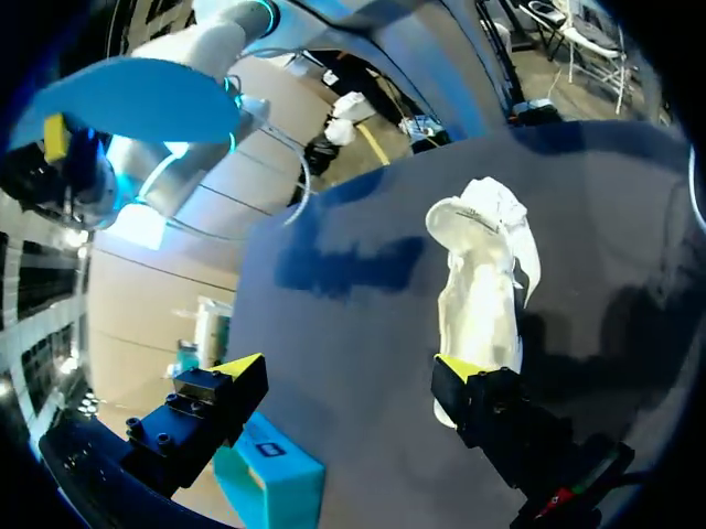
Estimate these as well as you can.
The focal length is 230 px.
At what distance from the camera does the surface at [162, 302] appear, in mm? 1567 millimetres
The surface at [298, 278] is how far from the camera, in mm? 573 millimetres
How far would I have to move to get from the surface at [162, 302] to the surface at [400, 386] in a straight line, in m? 2.157 metres
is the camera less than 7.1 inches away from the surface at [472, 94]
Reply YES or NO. NO
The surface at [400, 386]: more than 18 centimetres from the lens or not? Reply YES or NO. YES
